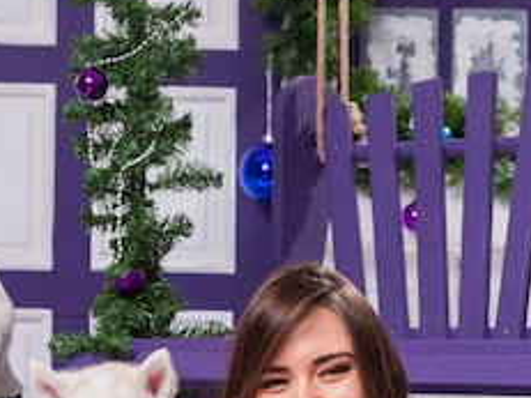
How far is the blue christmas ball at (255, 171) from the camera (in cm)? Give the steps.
Edge pixels: (259, 141), (258, 202)
True size ~ 23.5 cm
Apparent size = sqrt((259 - 258)**2 + (202 - 141)**2) = 61 px
Focal length ~ 1570 px
Distance from the camera = focal length * true size / apparent size = 1570 * 23.5 / 61 = 604.8 cm
